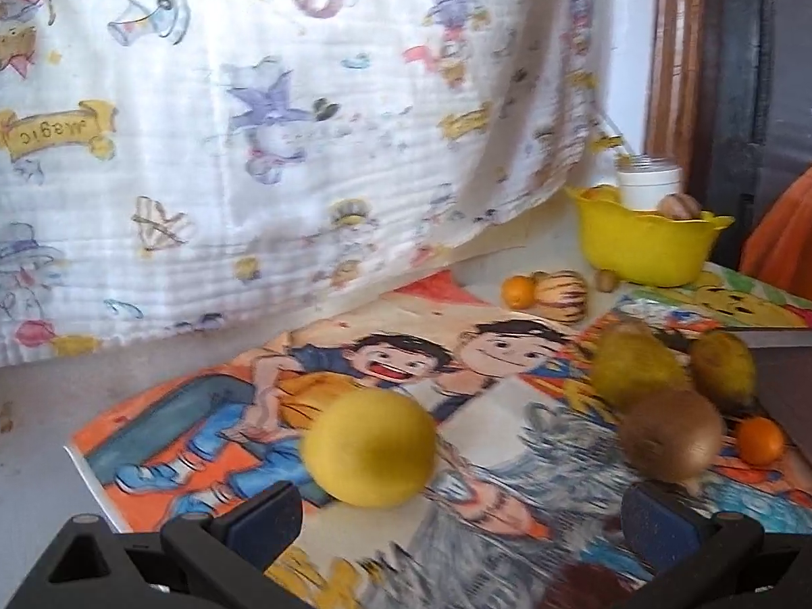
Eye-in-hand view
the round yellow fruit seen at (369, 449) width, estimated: 61 mm
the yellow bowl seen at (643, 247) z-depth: 542 mm
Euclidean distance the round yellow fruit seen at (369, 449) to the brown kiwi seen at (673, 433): 155 mm
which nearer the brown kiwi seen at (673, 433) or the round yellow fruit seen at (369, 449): the round yellow fruit
